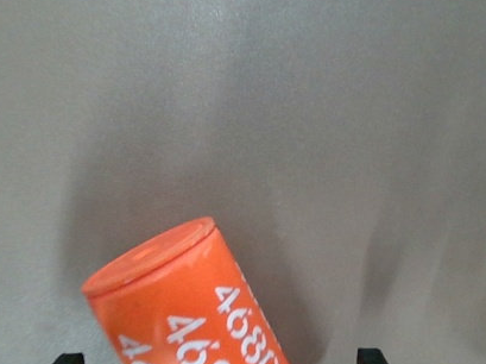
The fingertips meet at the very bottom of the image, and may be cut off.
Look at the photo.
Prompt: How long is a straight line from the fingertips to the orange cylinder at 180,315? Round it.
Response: 0.05 m

